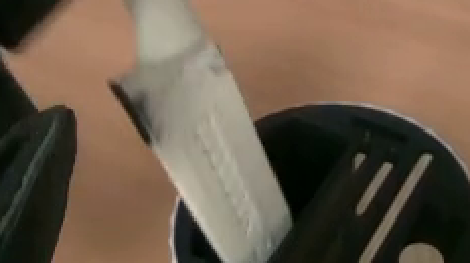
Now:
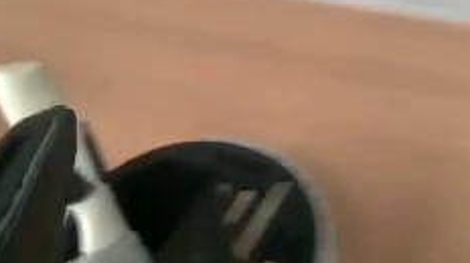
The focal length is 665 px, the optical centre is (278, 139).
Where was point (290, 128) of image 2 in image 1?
[400, 91]
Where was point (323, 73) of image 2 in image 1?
[436, 35]
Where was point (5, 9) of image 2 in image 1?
out of view
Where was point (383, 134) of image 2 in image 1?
out of view
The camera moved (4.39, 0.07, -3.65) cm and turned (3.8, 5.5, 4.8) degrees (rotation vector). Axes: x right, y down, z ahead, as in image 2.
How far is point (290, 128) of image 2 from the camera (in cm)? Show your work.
Same point in image 1: (400, 91)
Lens distortion: small
With the camera's turn undone = (400, 91) rotated by (-3.8, -5.5, -4.8) degrees = (332, 128)
Parallax in x = 332 - 290 = 42 px
Pixels from centre = 332 - 278 = 54 px
Depth = (focal length * move right - pixels from centre * move ahead) / parallax = (665 * 4.39 - 54 * (-3.65)) / 42 = (2919.35 - (-197.1)) / 42 = 3116.45 / 42 = 74.2 cm
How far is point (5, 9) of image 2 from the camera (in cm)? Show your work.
Same point in image 1: out of view, so can't triangulate
Depth by eye: about 100.8 cm
